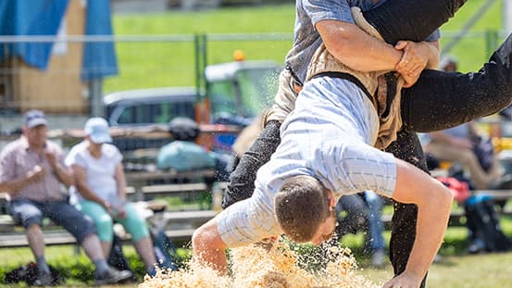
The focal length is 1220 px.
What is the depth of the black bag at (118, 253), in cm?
1063.7
